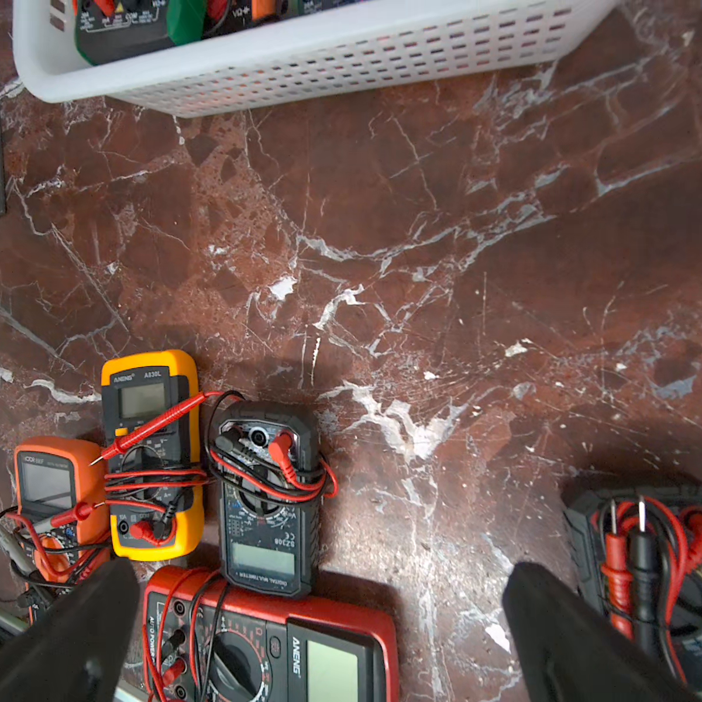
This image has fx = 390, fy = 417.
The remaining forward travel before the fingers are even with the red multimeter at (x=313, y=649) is 81 mm.
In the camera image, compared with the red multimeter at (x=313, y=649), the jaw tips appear higher.
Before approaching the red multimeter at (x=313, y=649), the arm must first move 4 mm to the left and 178 mm down.
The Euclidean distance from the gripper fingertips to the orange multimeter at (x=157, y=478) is 224 mm.
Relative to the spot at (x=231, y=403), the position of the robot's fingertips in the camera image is lower.
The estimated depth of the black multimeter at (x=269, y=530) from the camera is 254 mm.
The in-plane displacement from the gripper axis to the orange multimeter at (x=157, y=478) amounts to 118 mm to the left and 115 mm down.
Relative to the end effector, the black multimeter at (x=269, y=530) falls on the left.
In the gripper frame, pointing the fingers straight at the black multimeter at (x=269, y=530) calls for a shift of 32 mm to the left and 121 mm down.
